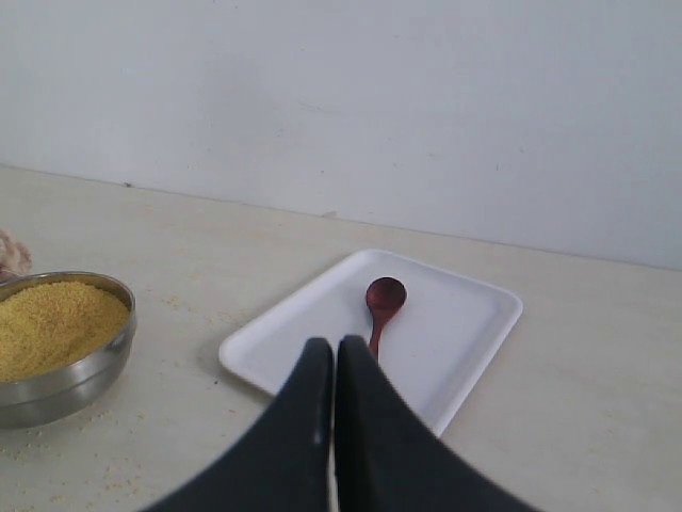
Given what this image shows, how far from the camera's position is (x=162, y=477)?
34.5cm

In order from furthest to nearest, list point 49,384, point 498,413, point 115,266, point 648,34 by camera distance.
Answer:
point 115,266, point 648,34, point 498,413, point 49,384

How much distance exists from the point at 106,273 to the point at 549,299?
0.48 m

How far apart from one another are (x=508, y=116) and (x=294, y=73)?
25.9 cm

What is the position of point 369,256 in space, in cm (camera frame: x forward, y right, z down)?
(61.4, 3.6, 2.7)

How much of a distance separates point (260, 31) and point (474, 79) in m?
0.26

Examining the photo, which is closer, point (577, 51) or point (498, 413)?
point (498, 413)

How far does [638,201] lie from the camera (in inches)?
23.47

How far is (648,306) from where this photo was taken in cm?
55.1

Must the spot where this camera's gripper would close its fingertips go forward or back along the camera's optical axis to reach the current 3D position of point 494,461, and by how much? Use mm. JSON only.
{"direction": "forward", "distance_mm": 245}

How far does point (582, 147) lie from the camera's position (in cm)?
58.7

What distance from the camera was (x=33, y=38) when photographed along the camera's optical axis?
2.400 ft

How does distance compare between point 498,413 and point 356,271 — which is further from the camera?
point 356,271

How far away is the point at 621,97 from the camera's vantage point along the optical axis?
21.69 inches

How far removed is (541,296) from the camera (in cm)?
56.2

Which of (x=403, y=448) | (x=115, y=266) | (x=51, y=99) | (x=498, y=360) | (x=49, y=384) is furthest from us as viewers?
(x=51, y=99)

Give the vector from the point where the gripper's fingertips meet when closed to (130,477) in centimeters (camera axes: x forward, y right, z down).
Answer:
(22.4, -13.5, 12.6)

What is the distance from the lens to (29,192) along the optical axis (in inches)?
30.74

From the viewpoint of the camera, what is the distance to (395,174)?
2.197ft

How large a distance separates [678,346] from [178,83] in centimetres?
64.2

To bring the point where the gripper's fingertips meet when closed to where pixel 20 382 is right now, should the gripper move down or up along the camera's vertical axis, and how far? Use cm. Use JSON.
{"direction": "down", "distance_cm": 6.0}

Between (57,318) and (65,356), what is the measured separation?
48mm

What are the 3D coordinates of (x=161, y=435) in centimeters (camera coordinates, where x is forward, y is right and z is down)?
(37.6, -12.6, 14.4)

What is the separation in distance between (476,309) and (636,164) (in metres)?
0.24

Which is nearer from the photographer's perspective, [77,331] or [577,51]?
[77,331]

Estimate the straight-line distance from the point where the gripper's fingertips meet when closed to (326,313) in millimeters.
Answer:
401

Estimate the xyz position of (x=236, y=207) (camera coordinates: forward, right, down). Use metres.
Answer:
(0.755, -0.148, -0.037)
